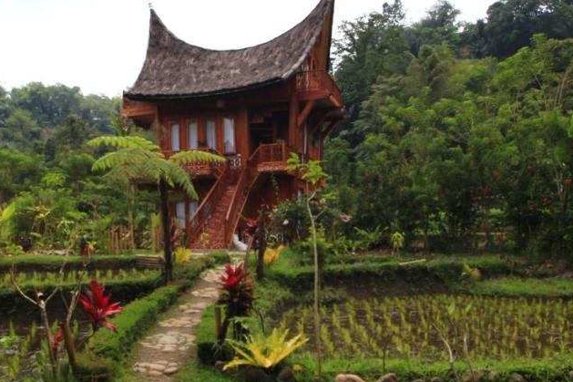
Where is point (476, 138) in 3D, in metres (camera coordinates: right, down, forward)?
(4.42, -1.20, 14.42)

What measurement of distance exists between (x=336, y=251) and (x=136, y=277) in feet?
18.3

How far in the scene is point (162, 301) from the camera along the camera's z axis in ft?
27.3

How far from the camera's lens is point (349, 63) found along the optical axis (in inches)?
1384

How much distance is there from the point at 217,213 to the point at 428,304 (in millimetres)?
8091

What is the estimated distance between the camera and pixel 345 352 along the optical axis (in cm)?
661

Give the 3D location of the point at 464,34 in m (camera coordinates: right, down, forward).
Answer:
(12.67, -11.23, 44.95)

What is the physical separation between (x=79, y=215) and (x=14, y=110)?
44.4 metres

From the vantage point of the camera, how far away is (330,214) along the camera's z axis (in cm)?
1432

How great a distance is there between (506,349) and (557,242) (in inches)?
263

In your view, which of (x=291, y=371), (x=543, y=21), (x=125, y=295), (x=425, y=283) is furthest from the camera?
(x=543, y=21)

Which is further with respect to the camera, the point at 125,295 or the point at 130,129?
the point at 130,129

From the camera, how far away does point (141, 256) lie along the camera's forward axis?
12454 mm

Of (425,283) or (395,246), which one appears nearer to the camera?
(425,283)

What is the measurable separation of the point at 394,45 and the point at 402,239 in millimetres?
22903

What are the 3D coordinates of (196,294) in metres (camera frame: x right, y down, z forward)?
(-1.51, 1.72, 9.53)

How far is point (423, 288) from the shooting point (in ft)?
37.4

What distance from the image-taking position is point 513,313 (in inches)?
358

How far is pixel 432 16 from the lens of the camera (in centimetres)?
5893

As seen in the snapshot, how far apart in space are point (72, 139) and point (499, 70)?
844 inches

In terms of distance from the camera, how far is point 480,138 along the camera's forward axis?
14.5 meters

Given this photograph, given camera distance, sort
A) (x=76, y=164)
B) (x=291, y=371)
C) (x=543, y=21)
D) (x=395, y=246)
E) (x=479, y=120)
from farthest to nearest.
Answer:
1. (x=543, y=21)
2. (x=76, y=164)
3. (x=479, y=120)
4. (x=395, y=246)
5. (x=291, y=371)
